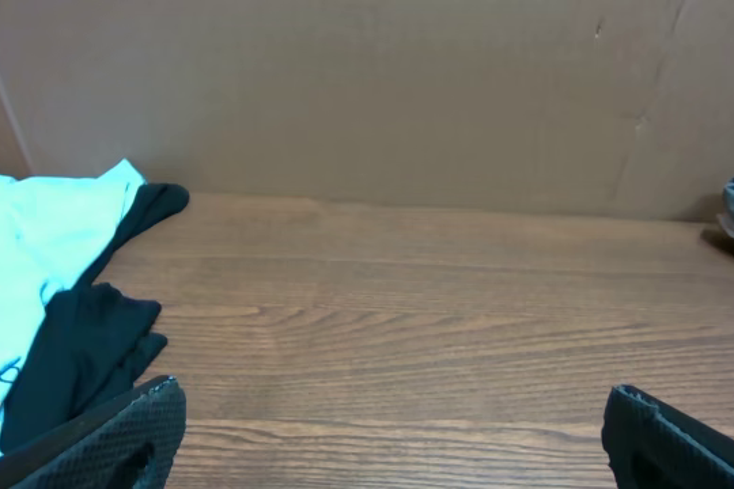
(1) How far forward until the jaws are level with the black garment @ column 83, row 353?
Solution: About 0.161 metres, forward only.
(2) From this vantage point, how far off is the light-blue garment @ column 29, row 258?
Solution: 0.366 metres, roughly.
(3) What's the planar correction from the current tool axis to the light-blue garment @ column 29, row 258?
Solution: Shift 0.308 metres left and 0.099 metres down.
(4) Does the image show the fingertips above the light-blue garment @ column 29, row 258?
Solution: No.
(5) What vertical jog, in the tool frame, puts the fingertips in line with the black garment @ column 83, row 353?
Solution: The gripper should go 0.123 metres down.
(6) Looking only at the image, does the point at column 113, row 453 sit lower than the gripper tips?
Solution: Yes.
